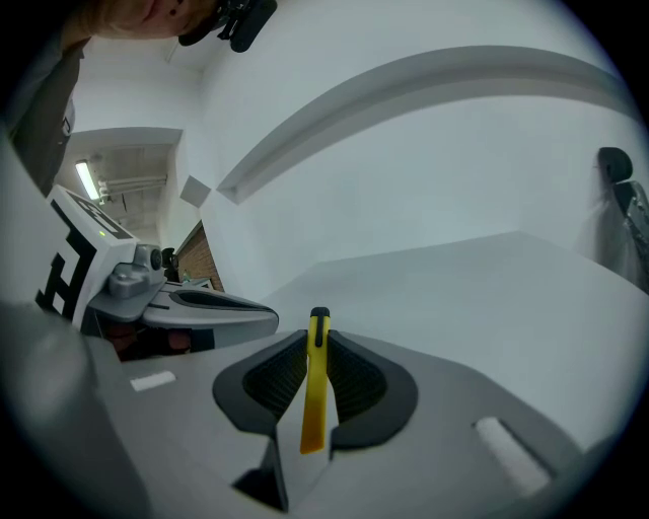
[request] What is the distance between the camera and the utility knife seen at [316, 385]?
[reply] 88 millimetres
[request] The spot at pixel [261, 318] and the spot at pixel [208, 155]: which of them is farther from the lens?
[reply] the spot at pixel [208, 155]
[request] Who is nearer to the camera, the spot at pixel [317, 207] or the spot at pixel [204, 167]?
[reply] the spot at pixel [317, 207]
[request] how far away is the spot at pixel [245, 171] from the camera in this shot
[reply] 933 millimetres
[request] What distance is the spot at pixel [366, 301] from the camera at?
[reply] 356 millimetres
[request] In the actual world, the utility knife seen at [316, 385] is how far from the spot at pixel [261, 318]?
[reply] 65 millimetres
